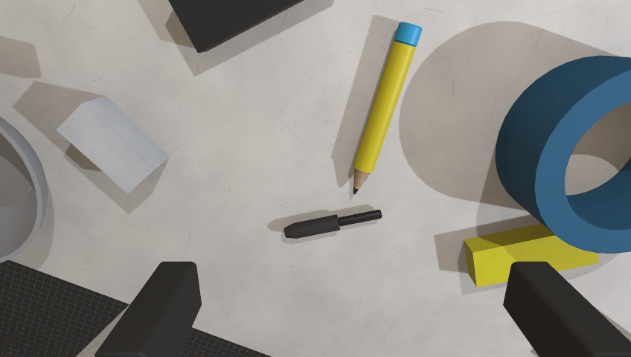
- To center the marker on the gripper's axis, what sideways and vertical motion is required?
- 3.0cm to the right, 3.5cm up
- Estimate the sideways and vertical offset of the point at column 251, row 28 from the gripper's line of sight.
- 4.9cm to the left, 7.5cm up
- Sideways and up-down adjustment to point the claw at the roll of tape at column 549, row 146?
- 11.0cm to the right, 1.6cm up
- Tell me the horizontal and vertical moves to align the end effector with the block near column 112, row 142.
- 13.0cm to the left, 1.3cm up
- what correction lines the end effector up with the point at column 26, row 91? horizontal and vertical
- 19.2cm to the left, 3.9cm up
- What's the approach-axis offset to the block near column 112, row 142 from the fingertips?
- ~11.7cm
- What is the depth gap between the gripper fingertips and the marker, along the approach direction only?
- ~12.9cm
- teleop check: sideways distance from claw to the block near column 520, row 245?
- 12.7cm to the right
